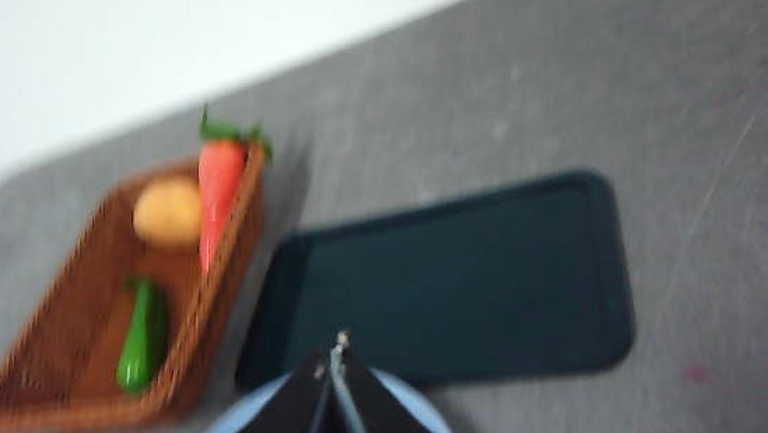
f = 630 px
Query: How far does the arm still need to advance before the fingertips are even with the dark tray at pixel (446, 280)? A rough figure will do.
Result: I'd say 280 millimetres.
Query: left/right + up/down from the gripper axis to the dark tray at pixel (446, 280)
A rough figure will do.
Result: You'd move 77 millimetres right and 105 millimetres down.
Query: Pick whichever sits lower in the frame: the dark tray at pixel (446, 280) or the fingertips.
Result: The fingertips are lower in the frame.
